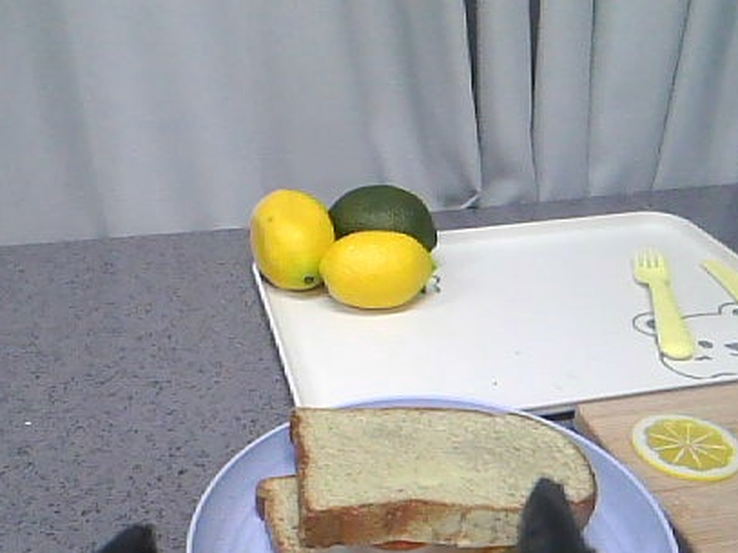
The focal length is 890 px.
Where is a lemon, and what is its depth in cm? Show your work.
Position in the image: (292, 232)
Endpoints: (274, 283), (304, 192)
Size in the image = sqrt((304 - 274)**2 + (283 - 192)**2) = 96 px
Actual size ~ 7.3 cm
Depth = focal length * actual size / size in the image = 890 * 7.3 / 96 = 67.7 cm
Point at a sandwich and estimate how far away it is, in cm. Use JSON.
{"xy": [392, 523], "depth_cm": 38.3}
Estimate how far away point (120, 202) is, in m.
0.758
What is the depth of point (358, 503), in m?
0.376
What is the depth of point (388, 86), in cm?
76.6
